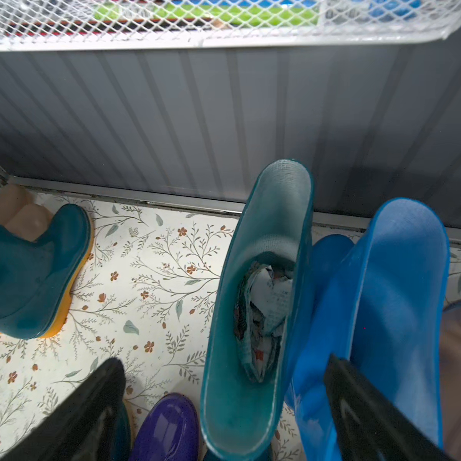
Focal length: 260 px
For alignment with the glossy purple rubber boot, how much vertical motion in the tool frame does the gripper need?
a. down: 27.1 cm b. up: 27.1 cm
Answer:
a. down: 27.1 cm
how much left or right till im lined up with the glossy purple rubber boot
a. left: 7.6 cm b. right: 7.6 cm
Answer:
a. left: 7.6 cm
Advance the TCP 5 cm along its approach direction: would it remain short of the glossy purple rubber boot?
a. Yes b. No
Answer:
a. Yes
